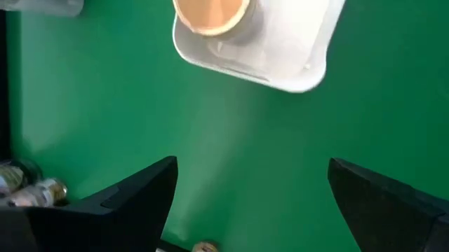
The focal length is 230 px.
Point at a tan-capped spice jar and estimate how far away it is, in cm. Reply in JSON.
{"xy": [210, 16], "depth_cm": 16.2}
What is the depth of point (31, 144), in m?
0.38
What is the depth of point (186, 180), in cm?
33.9
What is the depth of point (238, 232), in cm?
34.5
